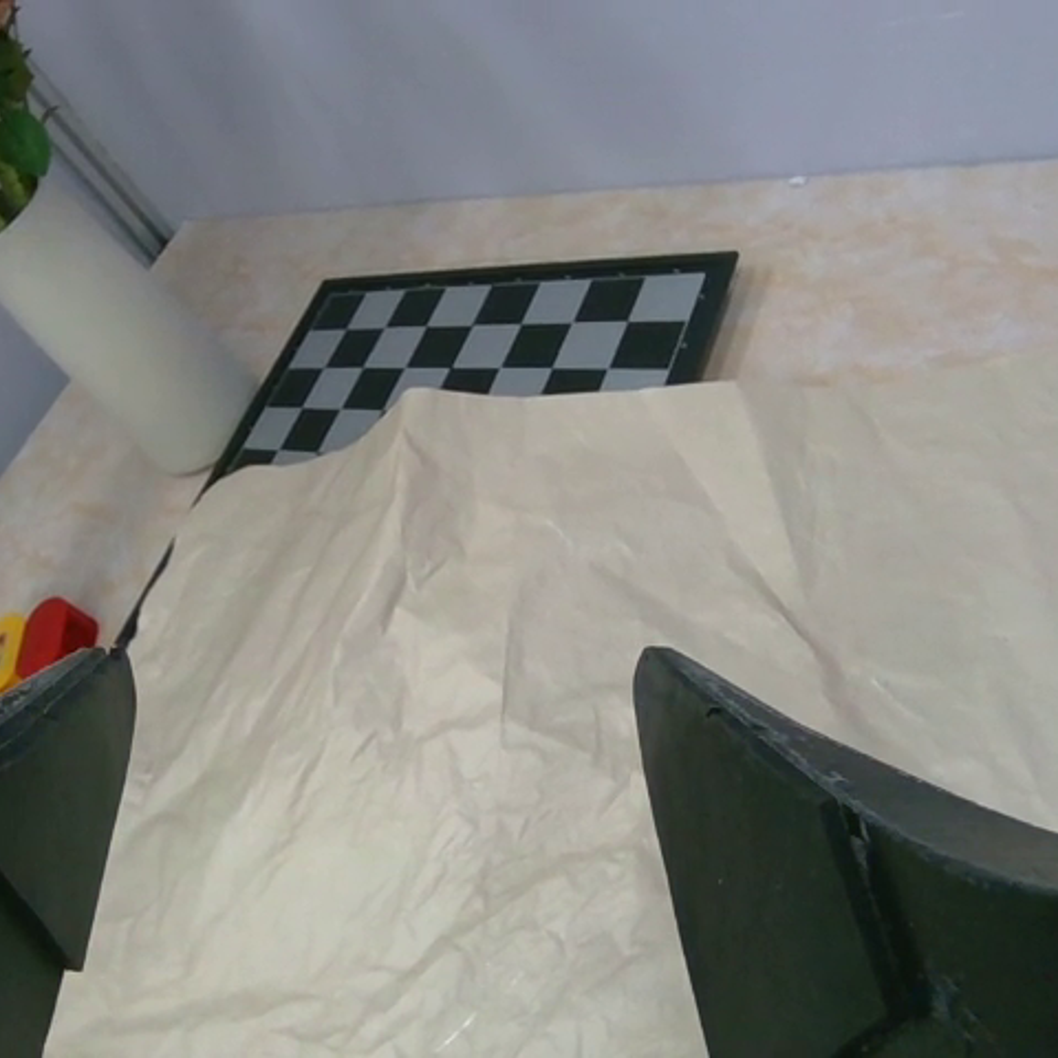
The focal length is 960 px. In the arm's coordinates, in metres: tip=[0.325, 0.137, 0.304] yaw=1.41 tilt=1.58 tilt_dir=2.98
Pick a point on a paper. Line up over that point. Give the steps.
Paper: at (384, 887)
Going straight down, the gripper lands at: (745, 1047)
Gap right in the picture ≈ -0.143 m
Gap up in the picture ≈ 0.079 m
Picture right, in the arm's axes = (cos(yaw), sin(yaw)) = (cos(1.41), sin(1.41)) = (0.160, 0.987)
Picture up, in the arm's axes = (-sin(yaw), cos(yaw)) = (-0.987, 0.160)
Move = gap right × picture right + gap up × picture up = -0.143 × (0.160, 0.987) + 0.079 × (-0.987, 0.160) = (-0.101, -0.129) m
Target = tip + move = (0.325, 0.137) + (-0.101, -0.129) = (0.224, 0.008) m
Length of the move = √((-0.101)² + (-0.129)²) = 0.164 m
Already lined up (within 0.02 m)? 0.164 ≥ 0.02, so no
